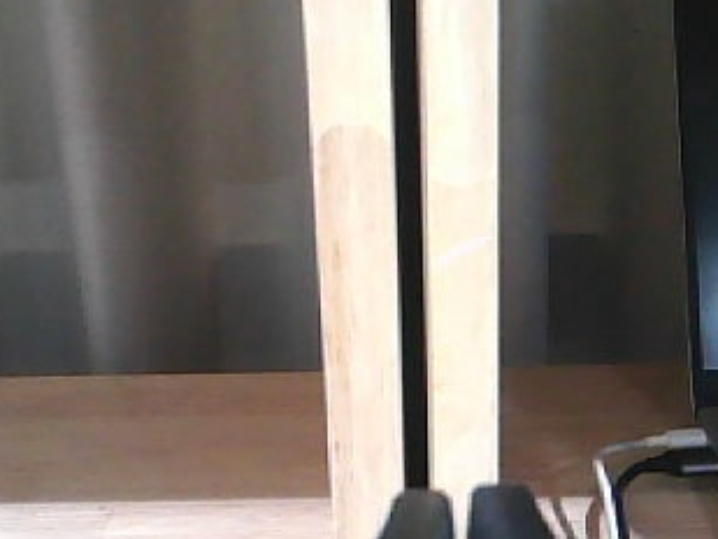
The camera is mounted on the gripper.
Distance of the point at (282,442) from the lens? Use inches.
The point at (282,442) lies at roughly 21.0 in from the camera.
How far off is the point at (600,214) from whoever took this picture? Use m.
From where the picture was taken, the point at (600,214) is about 0.644 m away.
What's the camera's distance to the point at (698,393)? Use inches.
The distance from the camera to the point at (698,393) is 20.1 in.
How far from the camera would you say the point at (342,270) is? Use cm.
Relative to the camera, the point at (342,270) sits at a depth of 26.3 cm.
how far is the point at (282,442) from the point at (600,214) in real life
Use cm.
The estimated distance from the point at (282,442) to the point at (600,214) is 23.4 cm.
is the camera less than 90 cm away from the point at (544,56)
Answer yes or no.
yes
